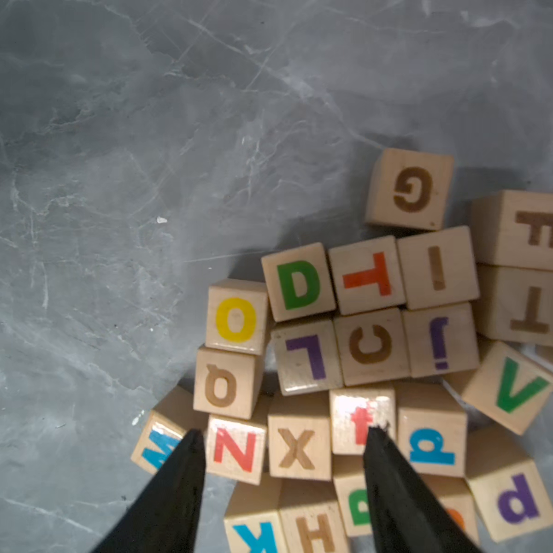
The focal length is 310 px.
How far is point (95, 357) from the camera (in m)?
0.192
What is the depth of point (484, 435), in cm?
15.7
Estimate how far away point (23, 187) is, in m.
0.190
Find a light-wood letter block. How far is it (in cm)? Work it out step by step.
Position in the image: (512, 500)
Endpoints: (473, 494), (537, 469)
Span in pixels = √((537 − 473)² + (494 − 469)²) = 69 px
True span ≈ 2.9 cm
Distance = focal length × true span / span in pixels = 310 × 2.9 / 69 = 13.0 cm
